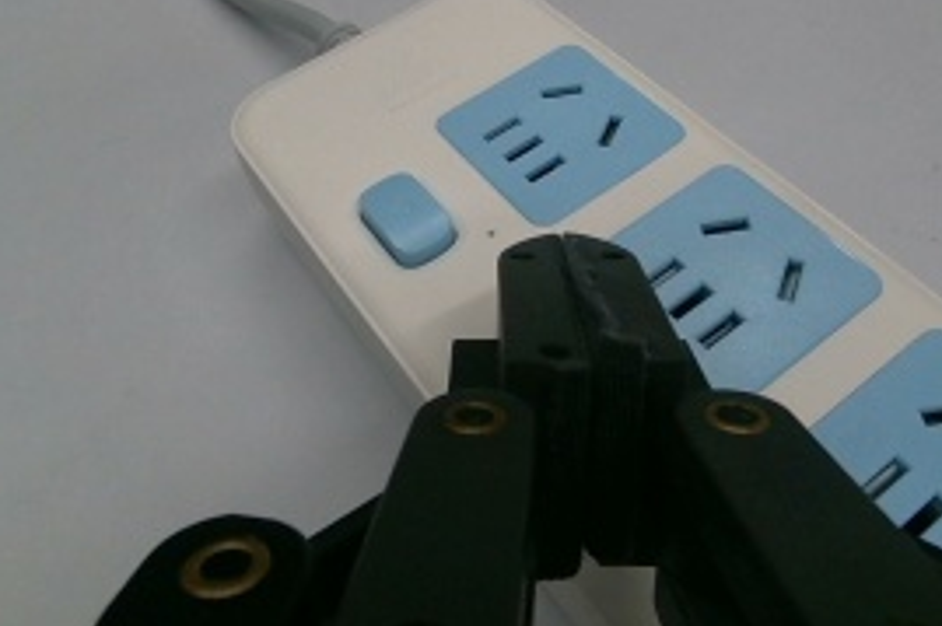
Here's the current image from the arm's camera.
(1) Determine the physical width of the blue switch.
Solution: 1.2 cm
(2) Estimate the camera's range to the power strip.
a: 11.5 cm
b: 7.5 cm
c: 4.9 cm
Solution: a: 11.5 cm
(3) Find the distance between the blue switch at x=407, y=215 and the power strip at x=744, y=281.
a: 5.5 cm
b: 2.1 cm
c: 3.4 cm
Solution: a: 5.5 cm
